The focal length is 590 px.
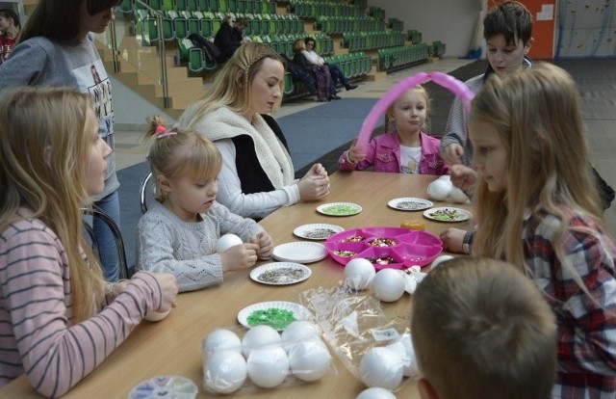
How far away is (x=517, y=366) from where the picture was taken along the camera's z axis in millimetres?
750

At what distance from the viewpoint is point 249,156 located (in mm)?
2693

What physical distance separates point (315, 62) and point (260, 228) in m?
9.73

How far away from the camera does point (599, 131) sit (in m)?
7.51

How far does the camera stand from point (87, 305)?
1.42 meters

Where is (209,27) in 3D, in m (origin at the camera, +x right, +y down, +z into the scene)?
(-1.73, -3.00, 10.25)

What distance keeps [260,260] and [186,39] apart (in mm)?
8133

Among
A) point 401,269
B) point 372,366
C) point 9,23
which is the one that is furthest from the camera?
point 9,23

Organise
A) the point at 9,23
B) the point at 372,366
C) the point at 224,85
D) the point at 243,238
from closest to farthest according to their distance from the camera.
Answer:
the point at 372,366, the point at 243,238, the point at 224,85, the point at 9,23

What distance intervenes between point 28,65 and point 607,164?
17.7 ft

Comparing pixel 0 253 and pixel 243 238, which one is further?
pixel 243 238

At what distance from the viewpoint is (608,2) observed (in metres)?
20.3

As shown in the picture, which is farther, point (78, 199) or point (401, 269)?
point (401, 269)

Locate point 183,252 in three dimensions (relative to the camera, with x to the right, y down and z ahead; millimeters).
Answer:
(-403, 170, 1896)

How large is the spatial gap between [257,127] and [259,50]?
371mm

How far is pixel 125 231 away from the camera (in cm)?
412

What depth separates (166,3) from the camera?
9.80 m

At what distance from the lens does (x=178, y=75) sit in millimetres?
8602

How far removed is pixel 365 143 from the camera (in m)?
2.60

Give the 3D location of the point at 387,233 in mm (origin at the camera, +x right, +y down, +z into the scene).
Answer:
(283, 122, 2090)

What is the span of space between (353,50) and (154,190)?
14.7 metres

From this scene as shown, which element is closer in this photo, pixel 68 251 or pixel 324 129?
pixel 68 251

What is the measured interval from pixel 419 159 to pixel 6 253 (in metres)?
2.31
